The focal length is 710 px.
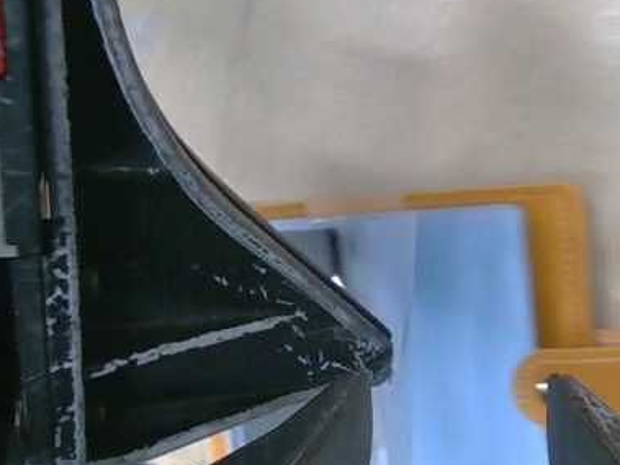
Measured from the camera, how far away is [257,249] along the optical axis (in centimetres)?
15.8

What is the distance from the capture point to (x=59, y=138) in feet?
0.42

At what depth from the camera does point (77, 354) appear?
142 millimetres

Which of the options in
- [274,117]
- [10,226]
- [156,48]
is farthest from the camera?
[156,48]

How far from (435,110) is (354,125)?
1.21 inches

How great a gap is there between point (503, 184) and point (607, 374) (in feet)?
0.21

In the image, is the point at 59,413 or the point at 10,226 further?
the point at 59,413

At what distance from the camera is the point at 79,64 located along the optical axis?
5.17 inches

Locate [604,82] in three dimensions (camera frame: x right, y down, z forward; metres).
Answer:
(0.079, -0.041, 0.182)

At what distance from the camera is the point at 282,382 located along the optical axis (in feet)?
0.58

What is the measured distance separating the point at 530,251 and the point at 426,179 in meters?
0.04

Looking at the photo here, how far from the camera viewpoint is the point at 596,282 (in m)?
0.19

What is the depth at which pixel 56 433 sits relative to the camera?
0.480ft

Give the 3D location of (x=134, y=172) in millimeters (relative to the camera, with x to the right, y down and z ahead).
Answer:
(-31, -11, 143)

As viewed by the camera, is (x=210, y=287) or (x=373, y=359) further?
(x=373, y=359)

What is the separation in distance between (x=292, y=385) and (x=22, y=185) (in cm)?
8.2

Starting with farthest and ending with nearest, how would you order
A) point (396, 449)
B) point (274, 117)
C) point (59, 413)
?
point (274, 117)
point (396, 449)
point (59, 413)

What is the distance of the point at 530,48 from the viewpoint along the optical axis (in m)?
0.19

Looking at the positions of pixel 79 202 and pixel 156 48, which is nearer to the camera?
pixel 79 202

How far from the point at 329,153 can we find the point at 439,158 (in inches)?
1.66

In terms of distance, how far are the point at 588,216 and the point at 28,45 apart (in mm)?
139

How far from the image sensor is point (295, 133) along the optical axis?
9.93 inches

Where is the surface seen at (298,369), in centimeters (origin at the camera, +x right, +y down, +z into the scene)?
(-0.2, 3.4, 17.7)
